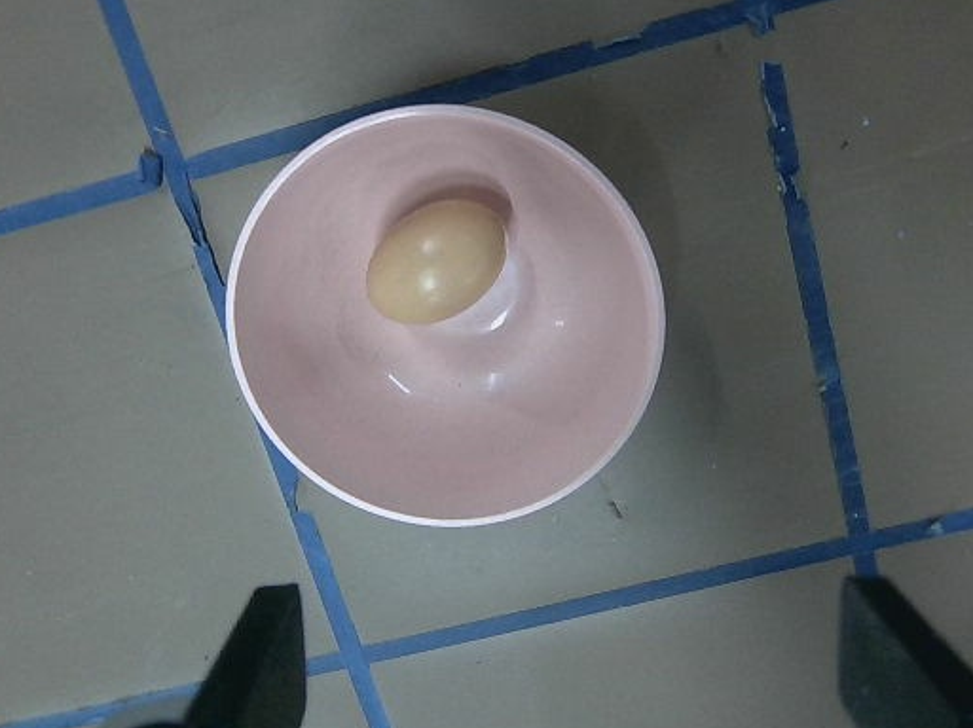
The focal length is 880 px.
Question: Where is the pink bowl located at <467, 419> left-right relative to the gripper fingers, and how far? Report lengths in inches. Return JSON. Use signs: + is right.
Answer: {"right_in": -1.0}

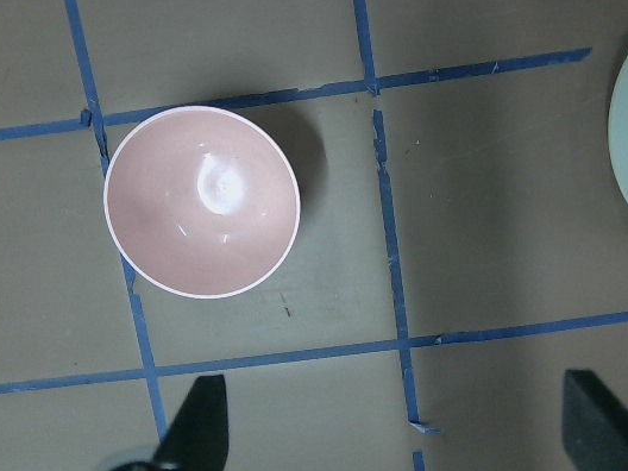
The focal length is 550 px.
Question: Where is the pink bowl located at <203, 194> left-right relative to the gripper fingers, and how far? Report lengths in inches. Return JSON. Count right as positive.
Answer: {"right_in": -5.4}

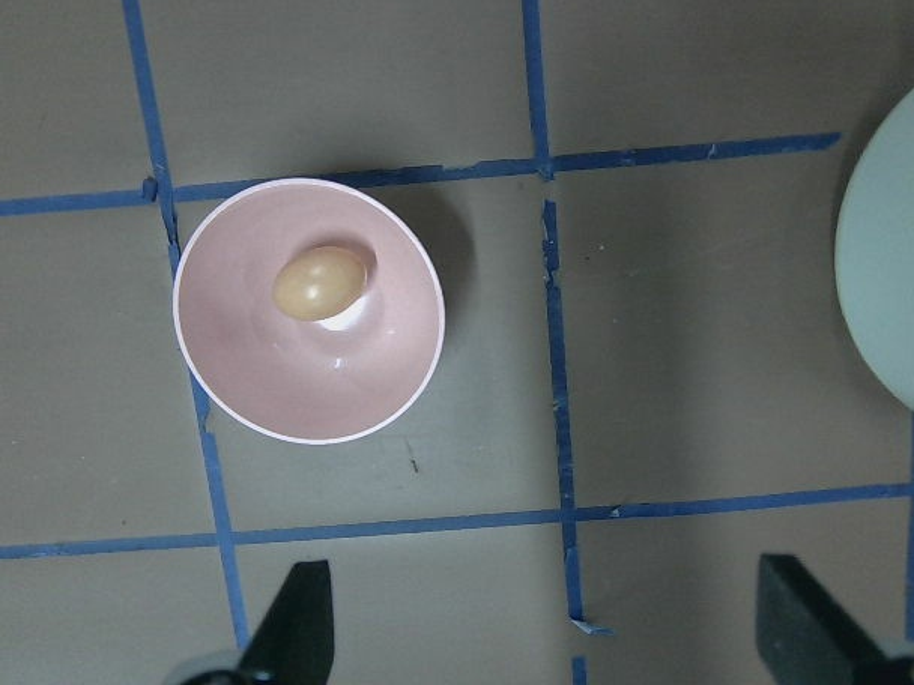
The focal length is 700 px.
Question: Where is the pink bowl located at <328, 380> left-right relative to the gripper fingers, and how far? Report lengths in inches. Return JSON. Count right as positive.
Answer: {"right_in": -4.3}

